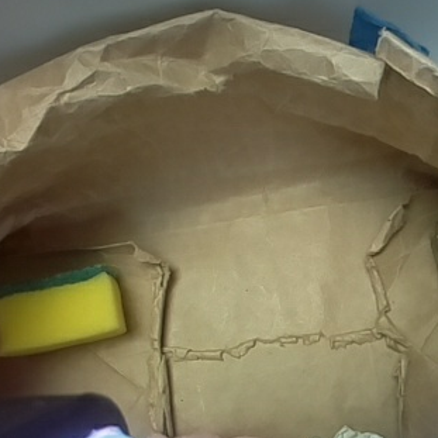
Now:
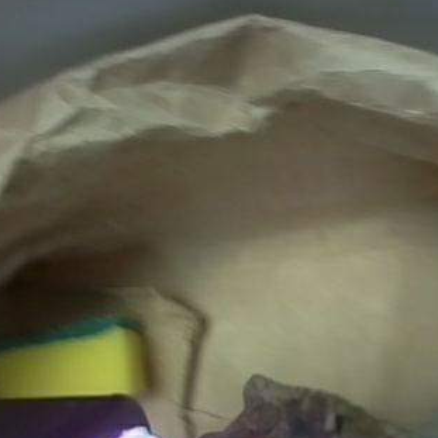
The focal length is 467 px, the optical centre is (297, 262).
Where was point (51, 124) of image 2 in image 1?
[74, 82]
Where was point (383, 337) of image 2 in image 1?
[319, 274]
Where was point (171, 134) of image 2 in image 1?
[158, 94]
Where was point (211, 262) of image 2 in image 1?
[176, 224]
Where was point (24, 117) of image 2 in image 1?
[52, 81]
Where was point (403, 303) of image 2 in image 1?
[333, 247]
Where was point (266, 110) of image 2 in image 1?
[224, 78]
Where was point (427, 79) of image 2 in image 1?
[330, 50]
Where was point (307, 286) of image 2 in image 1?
[256, 238]
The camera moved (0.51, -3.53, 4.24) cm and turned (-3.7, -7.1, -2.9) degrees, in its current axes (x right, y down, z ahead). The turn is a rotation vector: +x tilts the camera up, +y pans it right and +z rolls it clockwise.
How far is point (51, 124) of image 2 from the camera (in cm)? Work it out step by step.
Match in image 1: (74, 82)
Lens distortion: too large to triangulate
Estimated depth ~ 9.5 cm
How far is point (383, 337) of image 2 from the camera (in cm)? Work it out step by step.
Match in image 1: (319, 274)
Lens distortion: small
Without the rotation = (319, 274) rotated by (3.7, 7.1, 2.9) degrees = (378, 246)
Disparity in y = 246 - 337 = -91 px
Pixels from centre = 246 - 262 = -16 px
Depth = (focal length * move down - pixels from centre * move ahead) / disparity = (467 * (-3.53) - (-16) * 4.24) / (-91) = (-1648.51 - (-67.84)) / (-91) = -1580.67 / (-91) = 17.4 cm
